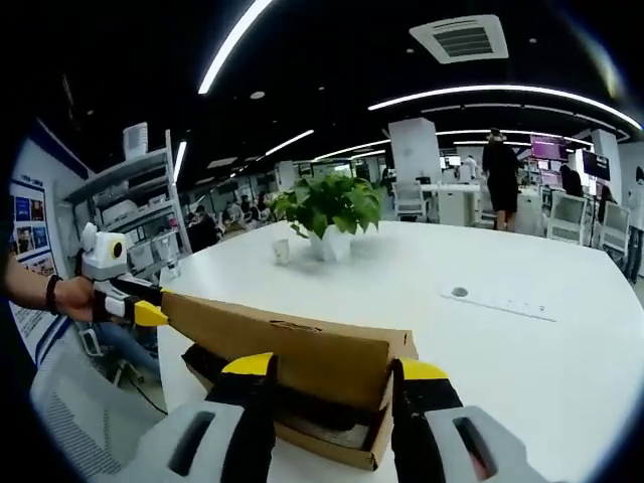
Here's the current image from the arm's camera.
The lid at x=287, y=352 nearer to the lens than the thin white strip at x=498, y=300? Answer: Yes.
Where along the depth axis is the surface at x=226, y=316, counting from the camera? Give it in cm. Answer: 14.7 cm.
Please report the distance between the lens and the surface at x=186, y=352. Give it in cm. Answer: 24.6 cm.
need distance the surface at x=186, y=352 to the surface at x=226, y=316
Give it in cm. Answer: 19.7 cm.
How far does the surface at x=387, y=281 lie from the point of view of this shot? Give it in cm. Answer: 53.8 cm.
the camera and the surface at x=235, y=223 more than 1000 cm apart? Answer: No.
